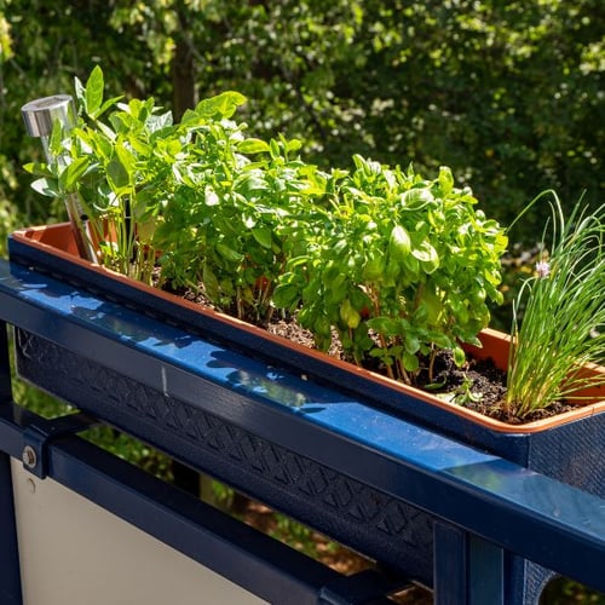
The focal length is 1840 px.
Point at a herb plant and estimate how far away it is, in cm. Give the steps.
Pixel: (396, 268)
Opposite edges: (284, 272), (500, 268)
Span in the image = √((500 − 284)² + (272 − 268)²) = 216 px
Physical span ≈ 22.9 cm
Distance = focal length × physical span / span in the image = 1840 × 22.9 / 216 = 195.1 cm
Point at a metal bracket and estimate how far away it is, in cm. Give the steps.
Pixel: (47, 436)
Opposite edges: (23, 461), (82, 413)
Span in the image = √((82 − 23)² + (461 − 413)²) = 76 px
Physical span ≈ 9.4 cm
Distance = focal length × physical span / span in the image = 1840 × 9.4 / 76 = 227.6 cm
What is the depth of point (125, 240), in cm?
228.4
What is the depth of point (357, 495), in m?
1.887
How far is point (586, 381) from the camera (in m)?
1.918
